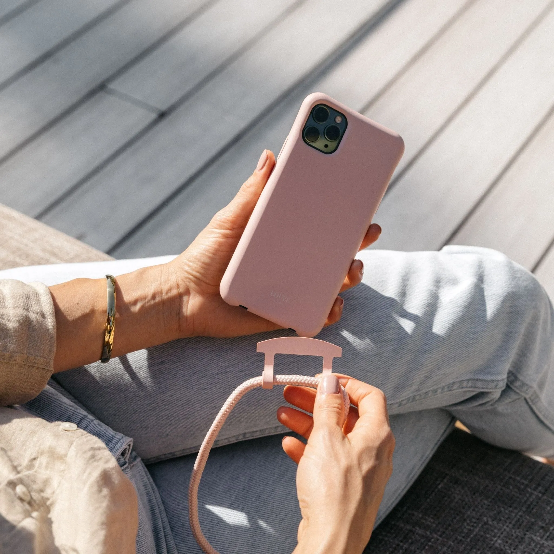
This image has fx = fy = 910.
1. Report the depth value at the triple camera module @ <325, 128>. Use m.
approximately 0.643 metres
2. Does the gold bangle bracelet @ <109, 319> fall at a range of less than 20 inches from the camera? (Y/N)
N
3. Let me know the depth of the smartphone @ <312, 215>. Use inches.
approximately 25.2 inches
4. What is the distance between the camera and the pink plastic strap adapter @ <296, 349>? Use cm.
approximately 58.2 centimetres
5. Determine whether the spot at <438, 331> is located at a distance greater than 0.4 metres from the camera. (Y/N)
Y
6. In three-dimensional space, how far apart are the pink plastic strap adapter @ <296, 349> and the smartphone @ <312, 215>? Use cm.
approximately 10.8 centimetres
